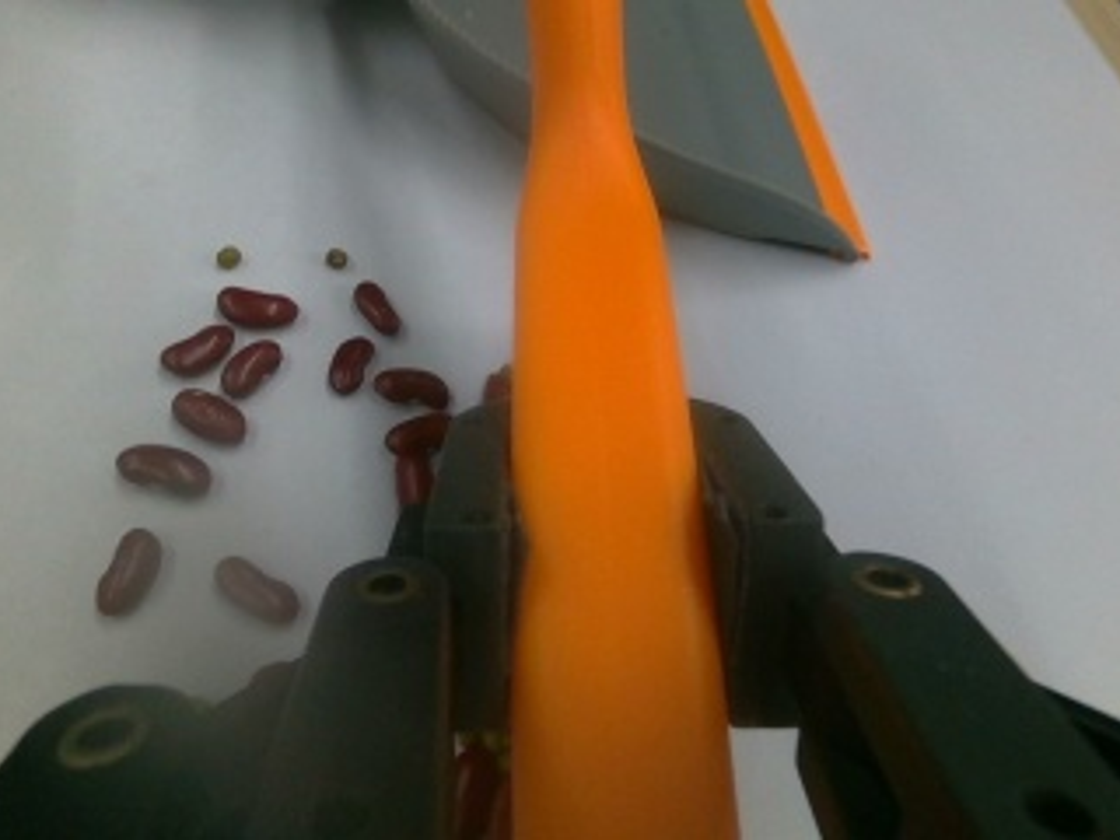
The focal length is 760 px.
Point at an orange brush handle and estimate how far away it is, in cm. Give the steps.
Location: (600, 439)
Endpoints: (512, 420), (691, 420)
Size in the image = 691 - 512 = 179 px
Real size ≈ 2.1 cm
Depth = focal length × real size / size in the image = 760 × 2.1 / 179 = 8.9 cm
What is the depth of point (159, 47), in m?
0.20
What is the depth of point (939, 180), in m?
0.26
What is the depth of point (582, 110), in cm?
9.7
